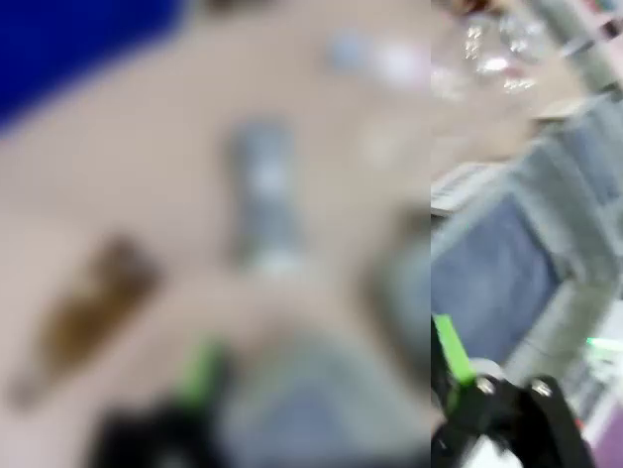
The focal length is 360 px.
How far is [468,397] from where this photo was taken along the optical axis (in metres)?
0.09

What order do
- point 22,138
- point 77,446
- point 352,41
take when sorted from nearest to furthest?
1. point 77,446
2. point 22,138
3. point 352,41

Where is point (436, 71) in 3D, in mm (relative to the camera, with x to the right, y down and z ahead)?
(175, -228, 449)

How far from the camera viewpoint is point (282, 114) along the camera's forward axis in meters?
0.37

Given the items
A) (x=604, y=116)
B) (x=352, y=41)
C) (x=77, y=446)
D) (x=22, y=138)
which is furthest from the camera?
(x=604, y=116)

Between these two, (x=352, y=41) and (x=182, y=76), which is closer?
(x=182, y=76)

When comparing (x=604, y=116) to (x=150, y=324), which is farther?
(x=604, y=116)

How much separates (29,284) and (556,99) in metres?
0.84

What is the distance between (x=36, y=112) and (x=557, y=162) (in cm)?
59.7

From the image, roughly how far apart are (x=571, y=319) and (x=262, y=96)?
47.4cm

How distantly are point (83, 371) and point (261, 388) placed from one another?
0.17 meters

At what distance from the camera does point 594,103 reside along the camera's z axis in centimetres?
51.3

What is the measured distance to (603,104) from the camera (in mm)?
505

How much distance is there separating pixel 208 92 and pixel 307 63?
12.3 centimetres

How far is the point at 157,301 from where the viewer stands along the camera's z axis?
0.978 ft

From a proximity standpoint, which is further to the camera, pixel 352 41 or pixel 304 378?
pixel 352 41

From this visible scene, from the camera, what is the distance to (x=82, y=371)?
0.867ft

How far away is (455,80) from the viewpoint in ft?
1.50

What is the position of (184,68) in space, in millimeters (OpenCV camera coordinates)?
(-137, -179, 345)

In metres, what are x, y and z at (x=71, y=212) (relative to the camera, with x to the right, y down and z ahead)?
(-0.226, -0.021, 0.286)

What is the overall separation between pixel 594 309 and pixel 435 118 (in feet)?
1.07

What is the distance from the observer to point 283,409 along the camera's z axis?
1.016 ft

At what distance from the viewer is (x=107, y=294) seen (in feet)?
0.93
